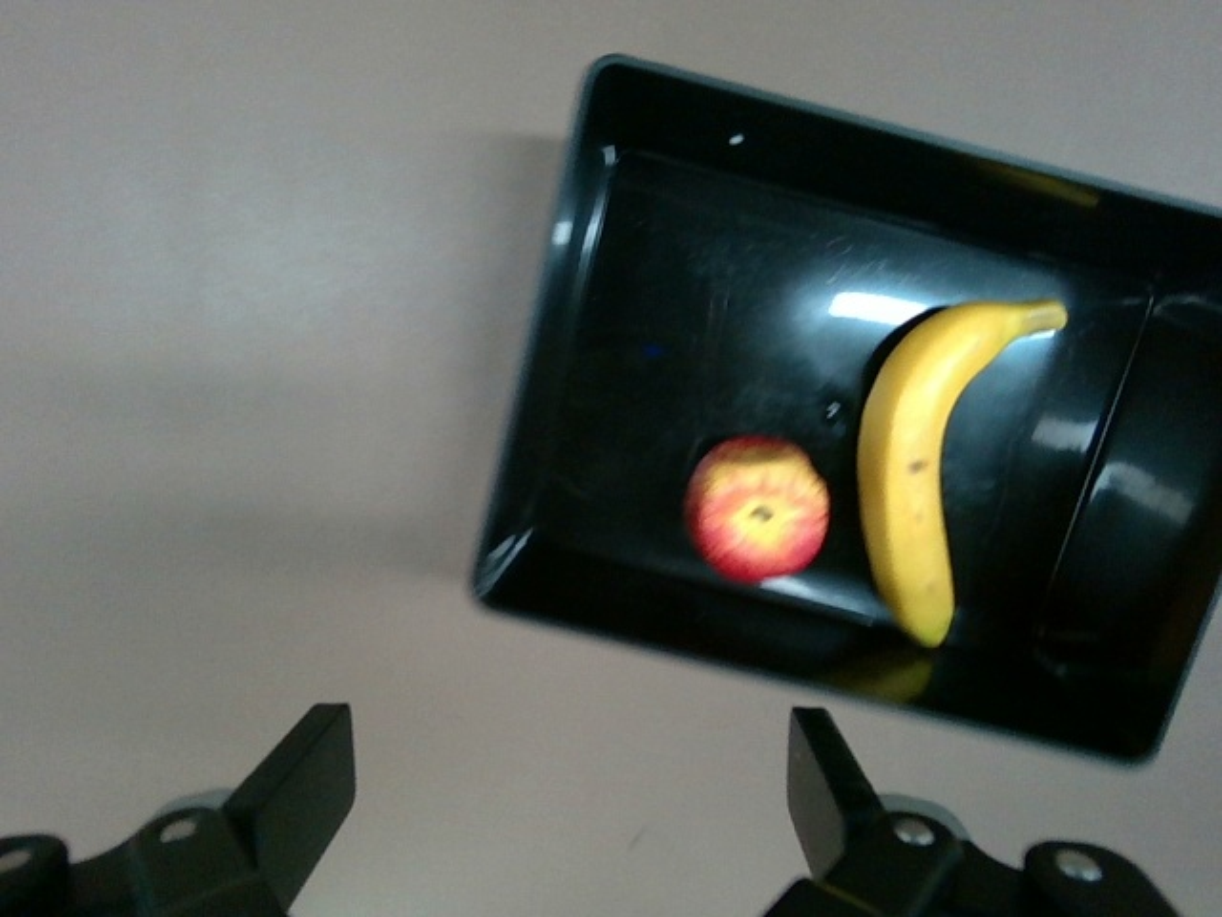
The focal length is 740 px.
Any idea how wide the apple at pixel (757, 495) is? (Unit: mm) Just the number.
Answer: 70
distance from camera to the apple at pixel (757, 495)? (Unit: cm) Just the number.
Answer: 35.1
